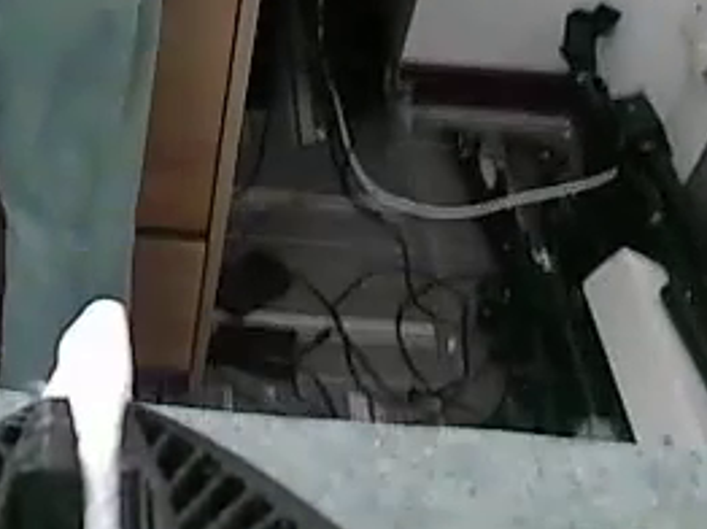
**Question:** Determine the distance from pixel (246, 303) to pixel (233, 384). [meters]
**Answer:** 0.14 m

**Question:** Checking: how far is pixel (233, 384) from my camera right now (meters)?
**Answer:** 1.33 m

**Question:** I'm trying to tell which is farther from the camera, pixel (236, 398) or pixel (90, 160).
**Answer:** pixel (236, 398)

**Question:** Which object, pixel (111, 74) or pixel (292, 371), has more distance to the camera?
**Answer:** pixel (292, 371)

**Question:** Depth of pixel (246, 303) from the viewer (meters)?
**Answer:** 1.44 m

